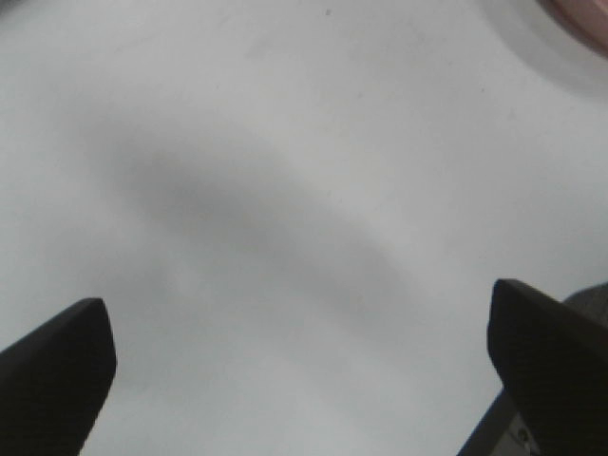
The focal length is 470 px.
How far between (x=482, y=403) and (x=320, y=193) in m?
0.142

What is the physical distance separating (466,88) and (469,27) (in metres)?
0.043

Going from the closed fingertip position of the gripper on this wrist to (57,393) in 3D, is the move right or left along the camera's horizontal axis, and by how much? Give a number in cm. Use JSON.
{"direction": "left", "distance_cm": 5.0}

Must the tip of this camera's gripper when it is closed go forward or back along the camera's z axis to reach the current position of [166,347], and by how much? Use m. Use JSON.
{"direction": "forward", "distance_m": 0.101}

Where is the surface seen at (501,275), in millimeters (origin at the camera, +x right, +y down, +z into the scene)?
(114, 39, 271)

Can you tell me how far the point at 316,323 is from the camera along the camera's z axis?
241 mm

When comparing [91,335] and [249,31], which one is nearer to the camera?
[91,335]

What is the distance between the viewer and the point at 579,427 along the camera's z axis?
88mm

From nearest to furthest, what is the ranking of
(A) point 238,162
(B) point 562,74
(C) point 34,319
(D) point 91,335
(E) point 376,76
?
1. (D) point 91,335
2. (C) point 34,319
3. (A) point 238,162
4. (E) point 376,76
5. (B) point 562,74

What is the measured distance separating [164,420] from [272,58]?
0.194 metres

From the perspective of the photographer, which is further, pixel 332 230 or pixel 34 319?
pixel 332 230

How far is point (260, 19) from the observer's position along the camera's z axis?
26.9cm

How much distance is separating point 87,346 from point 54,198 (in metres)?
0.139

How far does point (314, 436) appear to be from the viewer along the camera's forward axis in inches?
9.04

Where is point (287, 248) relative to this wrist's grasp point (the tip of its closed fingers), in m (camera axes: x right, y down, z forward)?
(-0.008, -0.010, 0.124)

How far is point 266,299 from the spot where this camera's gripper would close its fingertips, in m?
0.119

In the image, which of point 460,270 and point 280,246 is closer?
point 280,246

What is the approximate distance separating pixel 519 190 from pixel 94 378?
0.256 meters

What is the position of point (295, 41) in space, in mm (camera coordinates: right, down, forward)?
(-4, -96, 272)

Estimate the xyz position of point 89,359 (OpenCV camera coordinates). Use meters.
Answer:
(-0.049, 0.035, 0.108)

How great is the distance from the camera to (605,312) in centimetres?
26.8

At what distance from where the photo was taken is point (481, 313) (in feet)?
0.863

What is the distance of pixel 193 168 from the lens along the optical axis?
24.2cm

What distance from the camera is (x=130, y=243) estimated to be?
0.745ft

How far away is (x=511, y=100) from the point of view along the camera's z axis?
0.298 meters

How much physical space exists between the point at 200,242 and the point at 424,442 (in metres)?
0.152

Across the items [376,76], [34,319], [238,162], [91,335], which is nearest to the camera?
[91,335]
